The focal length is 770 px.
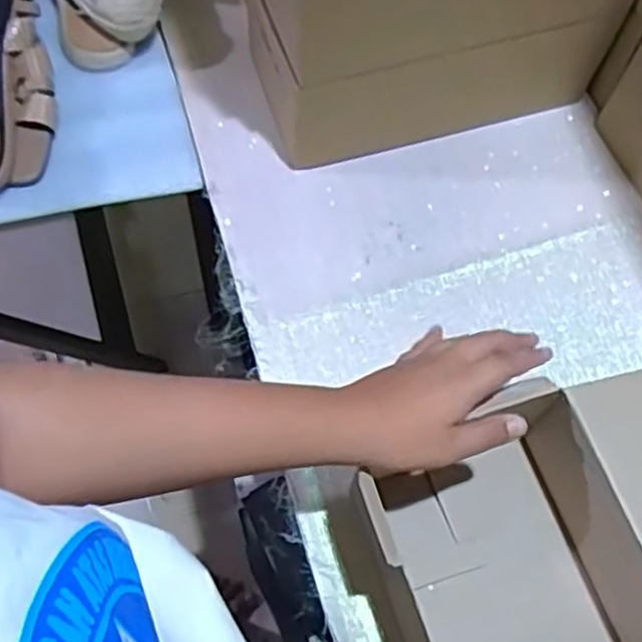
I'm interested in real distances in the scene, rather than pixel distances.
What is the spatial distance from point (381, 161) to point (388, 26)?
0.14 metres

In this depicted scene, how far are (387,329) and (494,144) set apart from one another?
0.664 ft

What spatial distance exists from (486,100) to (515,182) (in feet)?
0.24

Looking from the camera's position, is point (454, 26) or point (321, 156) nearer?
point (454, 26)

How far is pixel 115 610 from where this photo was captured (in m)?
0.23

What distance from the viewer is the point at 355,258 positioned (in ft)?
2.09

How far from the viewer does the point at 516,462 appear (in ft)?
1.80

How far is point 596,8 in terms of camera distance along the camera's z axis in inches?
24.43

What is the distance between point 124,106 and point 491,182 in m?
0.33

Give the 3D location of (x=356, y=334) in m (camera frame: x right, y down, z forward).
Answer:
(0.027, 0.012, 0.614)

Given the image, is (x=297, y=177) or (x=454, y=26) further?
(x=297, y=177)

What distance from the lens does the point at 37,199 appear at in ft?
2.15

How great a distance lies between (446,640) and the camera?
519 mm

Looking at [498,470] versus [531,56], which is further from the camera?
[531,56]

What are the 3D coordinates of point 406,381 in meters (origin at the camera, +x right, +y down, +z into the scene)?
(0.050, 0.037, 0.460)

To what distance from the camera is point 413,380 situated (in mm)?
460

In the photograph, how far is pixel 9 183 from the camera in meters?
0.64

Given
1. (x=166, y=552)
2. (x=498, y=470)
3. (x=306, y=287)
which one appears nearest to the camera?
(x=166, y=552)

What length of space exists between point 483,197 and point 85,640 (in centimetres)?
53.6

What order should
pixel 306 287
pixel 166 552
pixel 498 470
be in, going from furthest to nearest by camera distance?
pixel 306 287 > pixel 498 470 > pixel 166 552

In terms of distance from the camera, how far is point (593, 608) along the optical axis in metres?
0.52

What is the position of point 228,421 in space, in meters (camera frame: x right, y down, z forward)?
(-0.051, 0.055, 0.412)

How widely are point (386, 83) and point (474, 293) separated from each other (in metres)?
0.18
